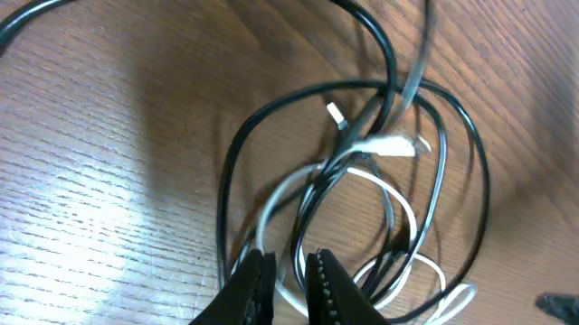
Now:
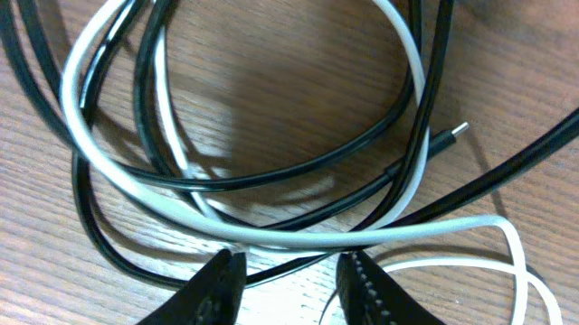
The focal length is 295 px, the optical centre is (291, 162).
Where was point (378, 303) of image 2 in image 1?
on the gripper
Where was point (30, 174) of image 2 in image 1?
[31, 196]
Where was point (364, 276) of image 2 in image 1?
on the gripper
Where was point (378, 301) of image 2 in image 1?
on the gripper
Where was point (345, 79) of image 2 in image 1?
[298, 135]
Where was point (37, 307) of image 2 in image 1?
out of view
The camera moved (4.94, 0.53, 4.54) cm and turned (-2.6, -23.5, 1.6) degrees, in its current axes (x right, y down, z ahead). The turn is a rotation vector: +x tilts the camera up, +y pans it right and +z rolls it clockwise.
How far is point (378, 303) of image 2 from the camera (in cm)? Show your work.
Same point in image 1: it moves with the camera, so can't triangulate
Depth: about 6.3 cm
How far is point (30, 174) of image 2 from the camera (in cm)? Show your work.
Same point in image 1: (31, 196)
Lens distortion: small
Without the rotation = (31, 196) rotated by (2.6, 23.5, -1.6) degrees = (197, 181)
Disparity in x = 197 - 30 = 167 px
Pixels from centre = 197 - 291 = -94 px
Depth = (focal length * move right - pixels from centre * move ahead) / disparity = (295 * 4.94 - (-94) * 4.54) / 167 = (1457.3 - (-426.76)) / 167 = 1884.06 / 167 = 11.3 cm
